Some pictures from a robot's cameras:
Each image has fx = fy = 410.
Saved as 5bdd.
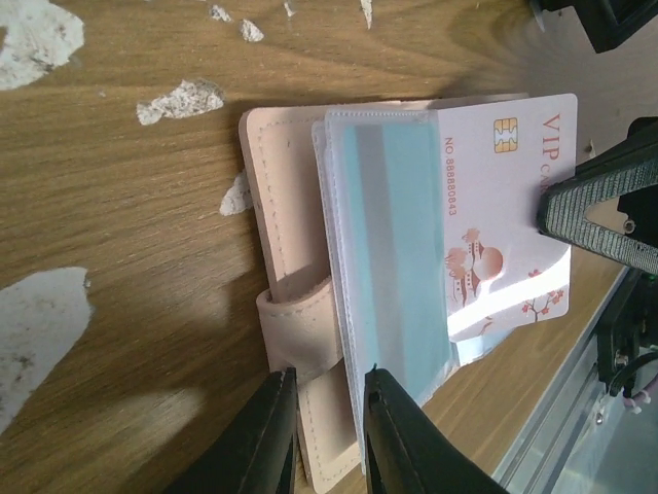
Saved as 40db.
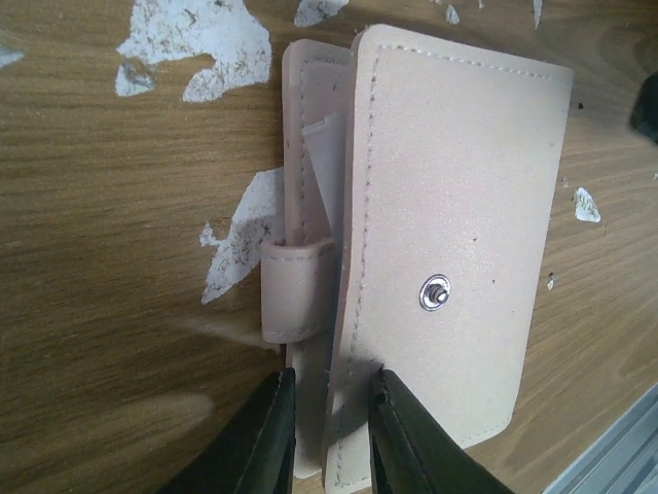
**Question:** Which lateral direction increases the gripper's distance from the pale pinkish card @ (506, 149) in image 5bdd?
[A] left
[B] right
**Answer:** A

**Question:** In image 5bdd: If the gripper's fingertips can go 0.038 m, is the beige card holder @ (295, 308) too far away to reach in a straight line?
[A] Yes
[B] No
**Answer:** B

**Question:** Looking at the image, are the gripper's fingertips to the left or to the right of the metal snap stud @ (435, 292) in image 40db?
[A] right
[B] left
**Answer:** B

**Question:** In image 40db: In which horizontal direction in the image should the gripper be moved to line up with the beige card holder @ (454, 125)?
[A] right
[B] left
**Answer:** A

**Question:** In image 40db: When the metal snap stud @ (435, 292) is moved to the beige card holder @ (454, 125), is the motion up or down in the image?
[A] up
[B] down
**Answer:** A

